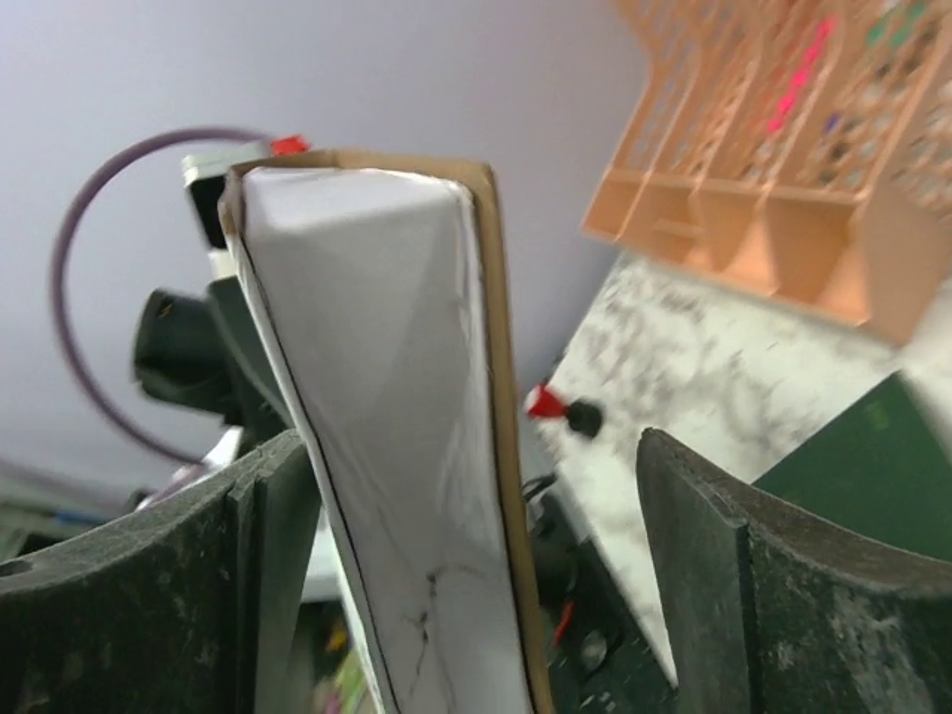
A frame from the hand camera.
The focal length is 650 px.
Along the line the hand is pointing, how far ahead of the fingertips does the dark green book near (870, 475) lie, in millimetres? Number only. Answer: 105
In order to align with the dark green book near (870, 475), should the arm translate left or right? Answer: right
